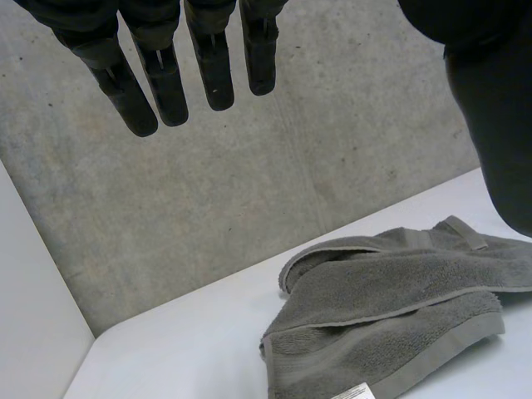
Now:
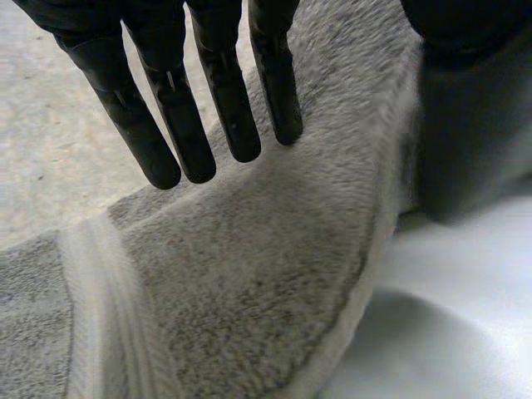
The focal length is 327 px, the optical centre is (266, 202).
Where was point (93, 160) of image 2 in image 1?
[264, 212]
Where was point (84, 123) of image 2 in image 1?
[256, 184]
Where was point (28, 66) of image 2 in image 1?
[219, 148]
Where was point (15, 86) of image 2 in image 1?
[212, 165]
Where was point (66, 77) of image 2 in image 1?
[243, 152]
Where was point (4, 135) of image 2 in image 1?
[206, 201]
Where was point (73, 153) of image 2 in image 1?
[250, 208]
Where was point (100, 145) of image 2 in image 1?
[268, 199]
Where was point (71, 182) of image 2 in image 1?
[250, 230]
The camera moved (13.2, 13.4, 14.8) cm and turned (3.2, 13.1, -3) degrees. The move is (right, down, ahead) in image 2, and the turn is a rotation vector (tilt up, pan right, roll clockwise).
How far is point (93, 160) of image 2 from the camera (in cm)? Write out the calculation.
Match in image 1: (264, 212)
Lens distortion: small
With the camera's turn undone = (264, 212) rotated by (-3.2, -13.1, 3) degrees = (187, 229)
Parallax in x = 187 - 93 = 94 px
Pixels from centre = 187 - 266 = -79 px
Depth = (focal length · move right - pixels from centre · move ahead) / parallax = (327 · 13.2 - (-79) · 14.8) / 94 = (4316.4 - (-1169.2)) / 94 = 5485.6 / 94 = 58.4 cm
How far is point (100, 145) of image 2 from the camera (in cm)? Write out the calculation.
Match in image 1: (268, 199)
Lens distortion: small
With the camera's turn undone = (268, 199) rotated by (-3.2, -13.1, 3) degrees = (192, 216)
Parallax in x = 192 - 100 = 92 px
Pixels from centre = 192 - 266 = -74 px
Depth = (focal length · move right - pixels from centre · move ahead) / parallax = (327 · 13.2 - (-74) · 14.8) / 92 = (4316.4 - (-1095.2)) / 92 = 5411.6 / 92 = 58.8 cm
